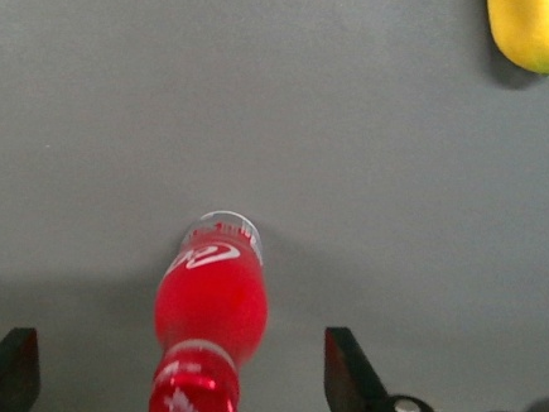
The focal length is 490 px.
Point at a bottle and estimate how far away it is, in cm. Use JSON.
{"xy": [210, 296], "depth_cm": 19.1}
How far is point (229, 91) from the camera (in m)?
0.319
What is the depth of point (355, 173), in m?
0.320
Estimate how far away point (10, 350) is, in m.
0.123
